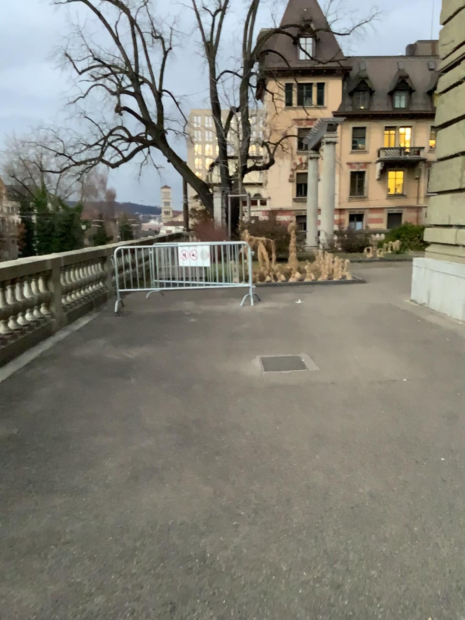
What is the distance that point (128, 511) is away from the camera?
270cm

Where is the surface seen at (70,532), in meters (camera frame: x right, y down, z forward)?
(-0.79, 1.13, 2.53)

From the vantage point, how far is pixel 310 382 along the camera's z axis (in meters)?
4.72

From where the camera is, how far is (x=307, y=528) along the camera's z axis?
2473mm

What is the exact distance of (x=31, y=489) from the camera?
2979mm

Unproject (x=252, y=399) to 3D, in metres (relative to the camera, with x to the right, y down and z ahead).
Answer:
(0.17, 0.82, 4.37)

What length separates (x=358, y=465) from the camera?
3.08 m

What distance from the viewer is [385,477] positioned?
292cm

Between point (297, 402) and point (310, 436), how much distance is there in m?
0.70

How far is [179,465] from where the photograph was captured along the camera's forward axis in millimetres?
3201

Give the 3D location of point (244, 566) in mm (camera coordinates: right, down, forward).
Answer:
(57, 1138, 2221)

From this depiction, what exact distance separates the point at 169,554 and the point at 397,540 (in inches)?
41.0

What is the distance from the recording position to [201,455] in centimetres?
333

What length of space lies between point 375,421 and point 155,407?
5.79ft

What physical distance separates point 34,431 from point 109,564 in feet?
6.04

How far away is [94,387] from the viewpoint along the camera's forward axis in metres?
4.84
